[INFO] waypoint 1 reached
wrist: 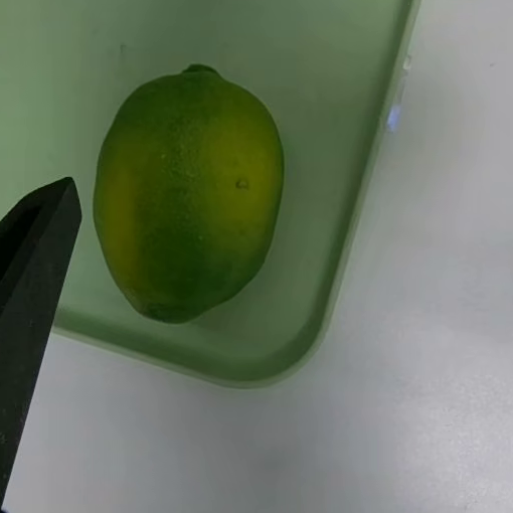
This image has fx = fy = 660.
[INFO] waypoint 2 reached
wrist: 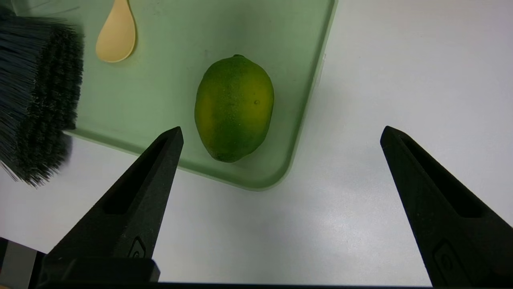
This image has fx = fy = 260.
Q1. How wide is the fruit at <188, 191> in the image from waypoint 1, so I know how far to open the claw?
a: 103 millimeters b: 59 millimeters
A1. b

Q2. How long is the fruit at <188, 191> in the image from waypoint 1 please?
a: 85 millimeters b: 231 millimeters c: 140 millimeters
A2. a

